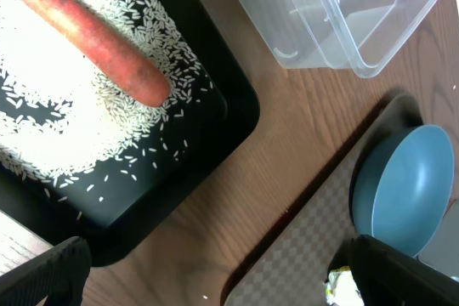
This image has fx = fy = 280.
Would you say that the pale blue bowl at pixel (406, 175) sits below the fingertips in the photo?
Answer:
No.
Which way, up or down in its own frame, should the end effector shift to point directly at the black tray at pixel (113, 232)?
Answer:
down
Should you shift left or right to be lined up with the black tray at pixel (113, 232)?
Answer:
left
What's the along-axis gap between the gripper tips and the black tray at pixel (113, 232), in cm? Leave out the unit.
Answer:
10.3
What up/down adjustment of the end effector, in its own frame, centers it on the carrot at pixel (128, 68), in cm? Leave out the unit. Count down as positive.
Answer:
-4.1
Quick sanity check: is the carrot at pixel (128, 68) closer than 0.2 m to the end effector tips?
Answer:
Yes.
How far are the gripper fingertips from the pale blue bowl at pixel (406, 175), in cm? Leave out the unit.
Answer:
44.2
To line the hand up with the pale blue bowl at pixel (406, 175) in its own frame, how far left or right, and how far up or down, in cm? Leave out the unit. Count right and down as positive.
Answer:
[29.1, 14.7]
